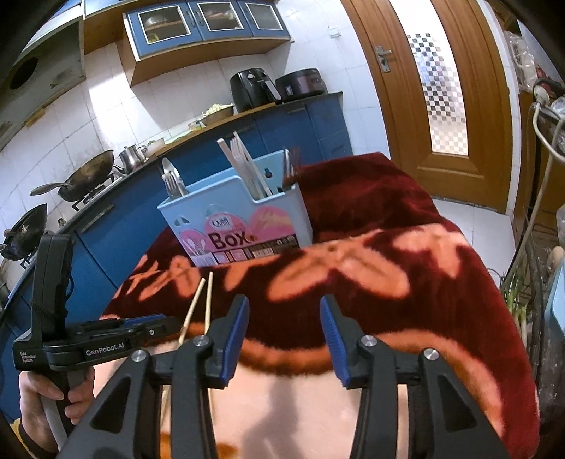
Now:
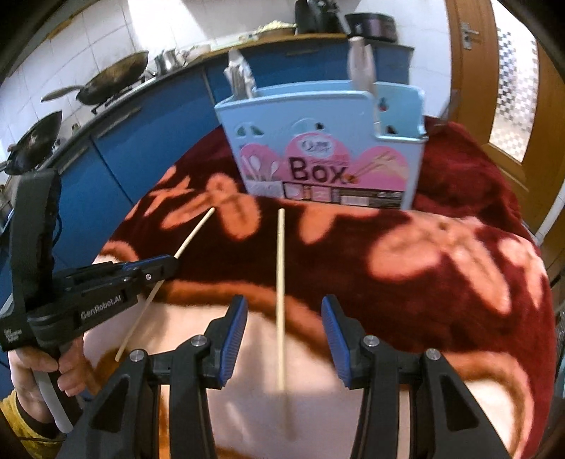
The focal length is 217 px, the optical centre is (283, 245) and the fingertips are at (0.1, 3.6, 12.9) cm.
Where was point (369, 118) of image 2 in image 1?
[245, 192]
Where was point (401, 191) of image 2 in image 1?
[292, 235]
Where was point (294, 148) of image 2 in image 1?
[209, 227]
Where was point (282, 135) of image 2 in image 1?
[200, 219]
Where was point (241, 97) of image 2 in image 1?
[175, 196]
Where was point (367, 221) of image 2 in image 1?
[270, 265]
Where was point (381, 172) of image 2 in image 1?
[271, 226]
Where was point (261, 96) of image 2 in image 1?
[186, 193]
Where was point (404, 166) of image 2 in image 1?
[284, 215]
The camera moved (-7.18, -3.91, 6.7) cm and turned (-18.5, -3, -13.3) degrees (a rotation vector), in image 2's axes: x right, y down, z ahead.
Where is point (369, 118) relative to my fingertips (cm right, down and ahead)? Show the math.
In image 1: (245, 192)
Lens distortion: too large to triangulate
Estimated depth ≈ 13.2 cm
Right of the camera ≈ 6.4 cm
Down from the camera ≈ -9.4 cm
From the fingertips = (right, down, depth) - fingertips = (6.4, -9.4, 13.2) - (0.1, 3.6, 12.9) = (6.3, -13.0, 0.3) cm
Between the fingers? no
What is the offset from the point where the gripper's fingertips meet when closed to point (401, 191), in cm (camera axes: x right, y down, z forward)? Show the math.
In image 1: (292, 235)
Lens distortion: too large to triangulate
Estimated depth ≈ 17.4 cm
Right of the camera ≈ 10.8 cm
Down from the camera ≈ -4.9 cm
From the fingertips = (right, down, depth) - fingertips = (10.8, -4.9, 17.4) - (0.1, 3.6, 12.9) = (10.7, -8.5, 4.5) cm
Between the fingers? no
